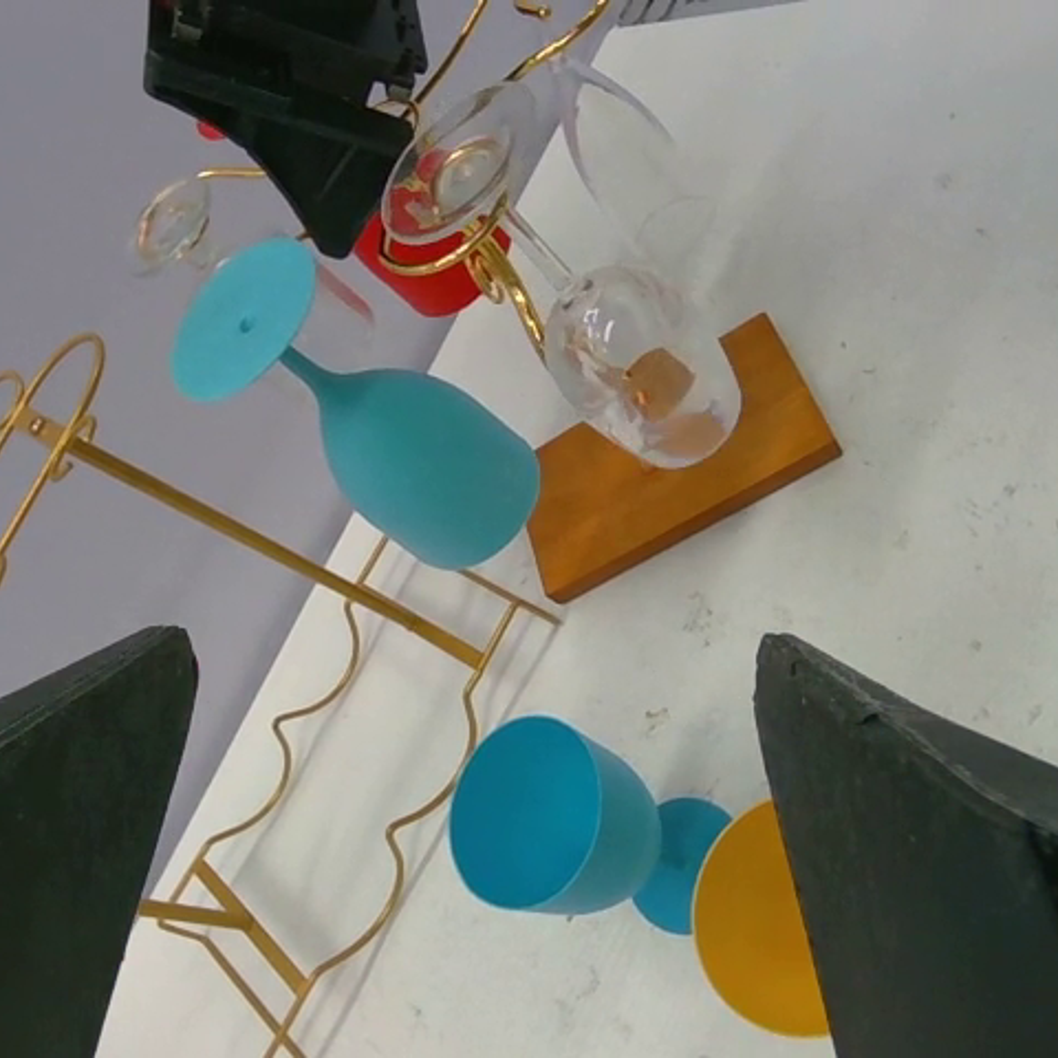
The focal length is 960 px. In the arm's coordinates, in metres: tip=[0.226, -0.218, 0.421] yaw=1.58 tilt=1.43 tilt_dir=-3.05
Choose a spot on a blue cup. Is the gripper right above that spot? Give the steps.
Blue cup: pixel (538, 799)
Spot straight below the gripper: (966, 943)
Gap right in the picture ~ -0.165 m
Gap up in the picture ~ 0.066 m
Picture right, in the arm's axes = (cos(yaw), sin(yaw)) = (cos(1.58), sin(1.58)) = (-0.009, 1.000)
Picture up, in the arm's axes = (-sin(yaw), cos(yaw)) = (-1.000, -0.009)
Move = gap right * picture right + gap up * picture up = -0.165 * (-0.009, 1.000) + 0.066 * (-1.000, -0.009) = (-0.065, -0.166) m
Goal = tip + move = (0.226, -0.218) + (-0.065, -0.166) = (0.161, -0.384) m
Length of the move = sqrt((-0.065)**2 + (-0.166)**2) = 0.178 m
Lined up (within 0.02 m)? 0.178 >= 0.02, so no
